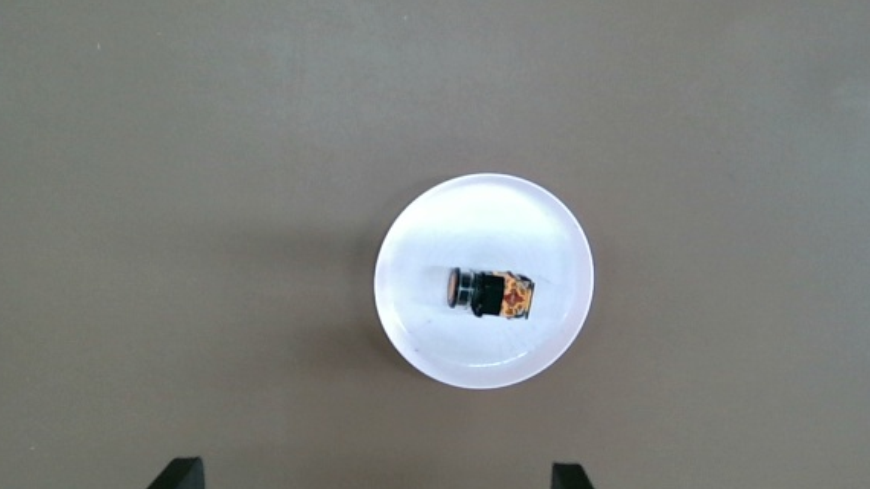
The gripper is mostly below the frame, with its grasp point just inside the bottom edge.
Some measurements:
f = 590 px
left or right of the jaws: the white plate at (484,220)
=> Right.
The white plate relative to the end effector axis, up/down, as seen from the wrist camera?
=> 5.6 centimeters up.
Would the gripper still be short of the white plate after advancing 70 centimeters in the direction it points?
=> No.
